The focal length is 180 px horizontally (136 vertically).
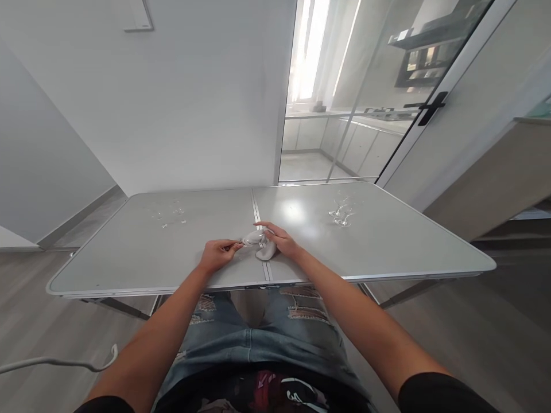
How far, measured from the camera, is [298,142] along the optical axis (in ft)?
9.808

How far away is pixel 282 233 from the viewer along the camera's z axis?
1.635ft

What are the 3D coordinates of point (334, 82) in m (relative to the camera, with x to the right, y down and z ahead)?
(0.755, -2.160, 2.529)

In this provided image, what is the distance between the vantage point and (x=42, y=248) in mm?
1238

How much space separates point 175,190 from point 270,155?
440mm

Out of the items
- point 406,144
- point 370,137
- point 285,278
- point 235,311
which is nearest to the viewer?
point 285,278

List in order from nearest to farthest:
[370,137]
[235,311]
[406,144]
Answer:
[235,311] → [406,144] → [370,137]

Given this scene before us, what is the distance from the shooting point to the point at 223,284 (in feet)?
1.456

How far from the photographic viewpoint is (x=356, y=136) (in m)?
2.222

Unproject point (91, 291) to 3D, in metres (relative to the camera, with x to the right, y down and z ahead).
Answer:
(-0.506, 0.316, 0.408)

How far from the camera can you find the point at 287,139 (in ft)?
9.628

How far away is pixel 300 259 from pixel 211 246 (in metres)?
0.233

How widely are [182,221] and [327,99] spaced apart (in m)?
3.008

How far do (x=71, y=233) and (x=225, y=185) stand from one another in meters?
2.055

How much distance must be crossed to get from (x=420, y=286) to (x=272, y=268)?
0.599 meters

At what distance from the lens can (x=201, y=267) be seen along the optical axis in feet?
1.378

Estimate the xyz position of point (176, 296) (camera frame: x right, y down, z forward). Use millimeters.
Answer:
(-215, 261, 354)

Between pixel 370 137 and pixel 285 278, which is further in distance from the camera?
pixel 370 137

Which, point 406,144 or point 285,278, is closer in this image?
point 285,278

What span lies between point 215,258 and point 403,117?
253.3 cm

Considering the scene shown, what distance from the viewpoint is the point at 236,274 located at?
47.5 cm

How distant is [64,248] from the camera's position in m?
1.199
